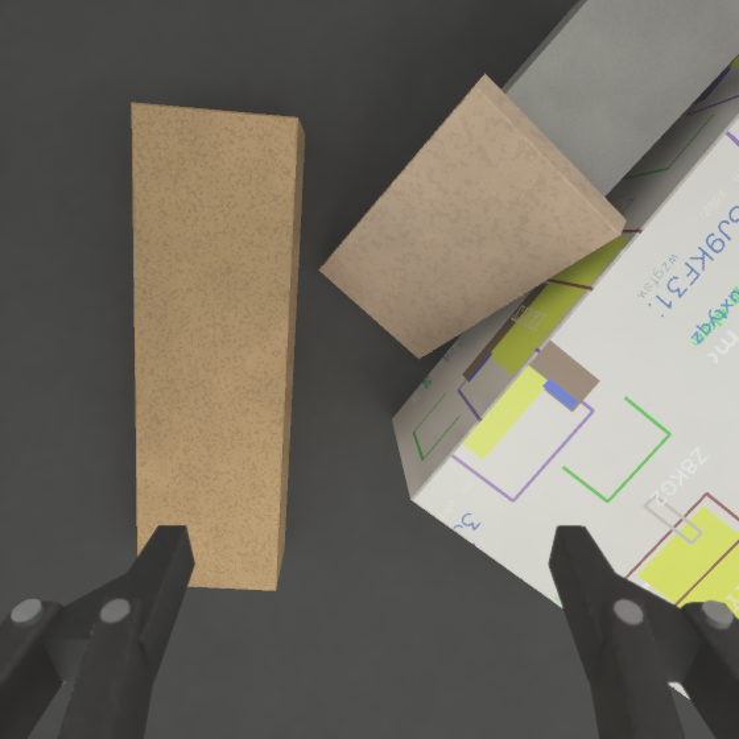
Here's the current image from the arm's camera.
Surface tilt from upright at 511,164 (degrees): 42
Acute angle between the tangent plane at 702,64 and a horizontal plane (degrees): 0
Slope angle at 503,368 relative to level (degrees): 90
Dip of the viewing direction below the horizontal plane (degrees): 77
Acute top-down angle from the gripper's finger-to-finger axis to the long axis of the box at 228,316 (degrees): 85
